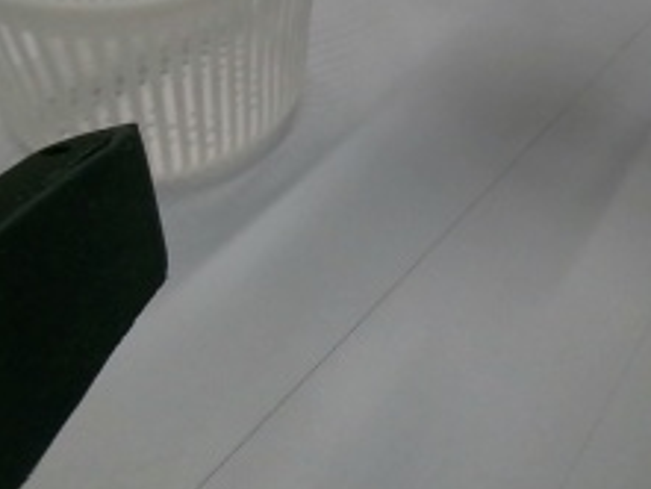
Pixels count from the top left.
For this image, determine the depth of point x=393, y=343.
Around 0.241 meters.
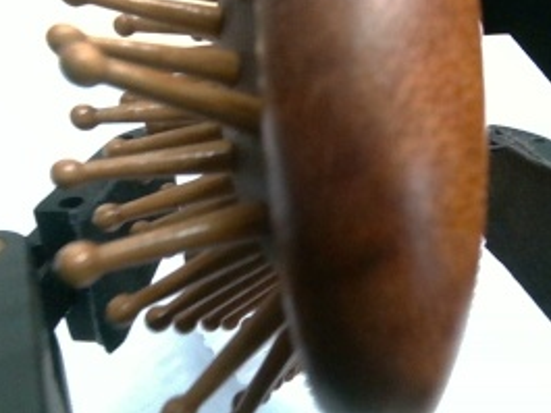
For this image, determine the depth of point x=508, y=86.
Around 0.440 meters.
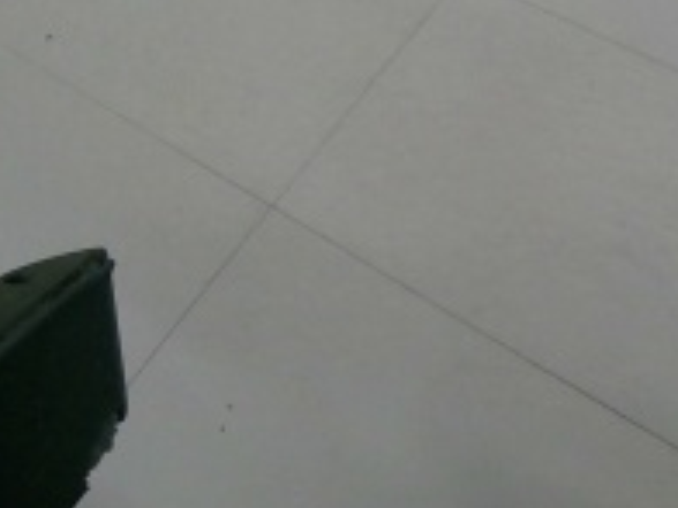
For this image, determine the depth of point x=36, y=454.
Around 0.076 meters.
